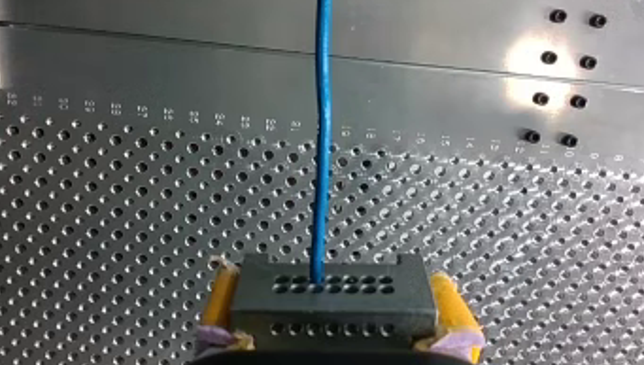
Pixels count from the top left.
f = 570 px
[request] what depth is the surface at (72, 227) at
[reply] 18.6 inches.
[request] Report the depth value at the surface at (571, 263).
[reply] 18.9 inches.
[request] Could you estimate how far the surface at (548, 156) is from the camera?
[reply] 17.9 inches.
